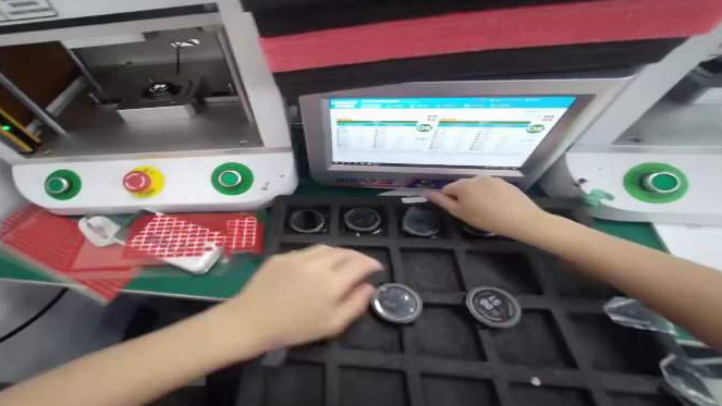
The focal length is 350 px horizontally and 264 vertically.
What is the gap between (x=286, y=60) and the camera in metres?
0.26

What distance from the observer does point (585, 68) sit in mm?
324

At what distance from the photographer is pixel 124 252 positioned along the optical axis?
39.9cm

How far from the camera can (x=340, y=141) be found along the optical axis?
40.6cm

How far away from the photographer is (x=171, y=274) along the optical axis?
41.5cm

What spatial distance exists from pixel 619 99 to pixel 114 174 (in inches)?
23.42

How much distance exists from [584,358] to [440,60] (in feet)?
1.16

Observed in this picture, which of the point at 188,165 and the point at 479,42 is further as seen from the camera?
the point at 188,165

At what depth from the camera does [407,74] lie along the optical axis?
0.30 metres

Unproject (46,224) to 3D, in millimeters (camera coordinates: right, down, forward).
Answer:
(-455, 47, 431)

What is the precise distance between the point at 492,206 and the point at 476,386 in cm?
20.7

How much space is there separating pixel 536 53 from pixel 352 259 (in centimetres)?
26.4

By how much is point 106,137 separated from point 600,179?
65.4 cm

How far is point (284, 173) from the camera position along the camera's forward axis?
44.3cm

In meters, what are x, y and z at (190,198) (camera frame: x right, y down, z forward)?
(-0.231, -0.006, 0.439)

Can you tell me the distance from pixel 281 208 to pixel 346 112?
0.18m

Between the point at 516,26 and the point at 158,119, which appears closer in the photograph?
the point at 516,26

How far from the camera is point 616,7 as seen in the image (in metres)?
0.25

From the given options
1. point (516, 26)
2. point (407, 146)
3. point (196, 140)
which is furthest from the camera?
point (196, 140)

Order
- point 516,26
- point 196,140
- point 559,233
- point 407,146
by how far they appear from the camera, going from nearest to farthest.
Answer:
point 516,26 < point 559,233 < point 407,146 < point 196,140

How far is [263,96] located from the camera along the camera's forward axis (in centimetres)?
34.0

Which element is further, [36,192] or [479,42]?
[36,192]

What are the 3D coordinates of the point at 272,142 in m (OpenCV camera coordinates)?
(-0.110, -0.099, 0.414)
